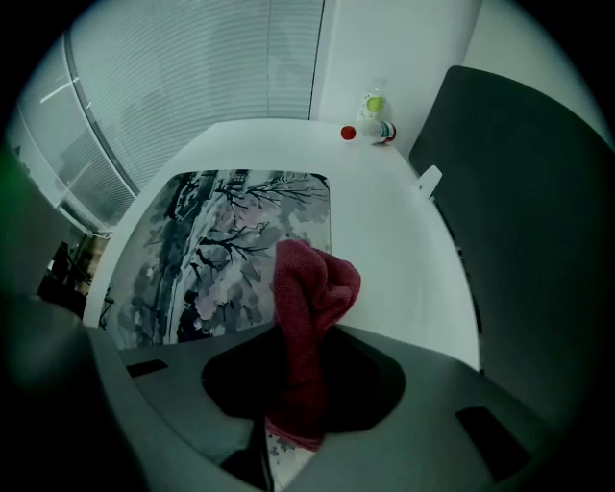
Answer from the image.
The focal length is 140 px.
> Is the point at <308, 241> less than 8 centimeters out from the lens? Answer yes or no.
No
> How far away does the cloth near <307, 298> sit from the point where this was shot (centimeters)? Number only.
9.3
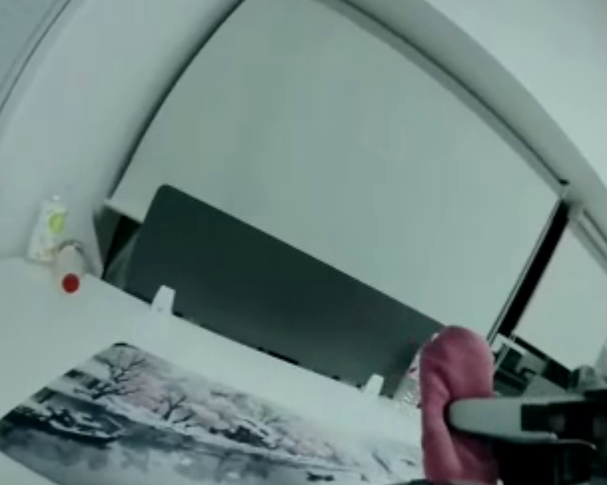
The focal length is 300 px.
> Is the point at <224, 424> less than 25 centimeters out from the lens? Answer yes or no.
No
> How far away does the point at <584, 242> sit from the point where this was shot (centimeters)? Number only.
98.7
